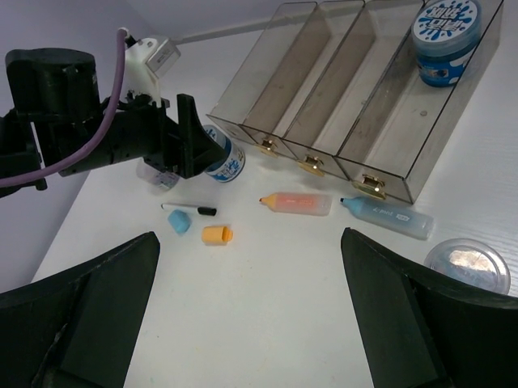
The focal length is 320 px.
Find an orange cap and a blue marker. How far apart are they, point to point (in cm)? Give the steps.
Orange cap: at (213, 234), depth ≈ 45.6 cm
Blue marker: at (409, 222), depth ≈ 32.7 cm
Offset across the image ≈ 22.1 cm
Depth offset = 45.6 - 32.7 = 12.9 cm
Straight-line distance = √(offset across the image² + depth offset²) = √(22.1² + 12.9²) = 25.6 cm
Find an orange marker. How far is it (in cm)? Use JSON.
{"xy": [283, 202], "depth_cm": 41.9}
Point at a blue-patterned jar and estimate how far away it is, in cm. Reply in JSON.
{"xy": [447, 30], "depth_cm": 32.2}
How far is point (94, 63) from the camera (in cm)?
29.3
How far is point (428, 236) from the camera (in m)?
0.322
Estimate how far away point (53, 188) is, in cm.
73.2
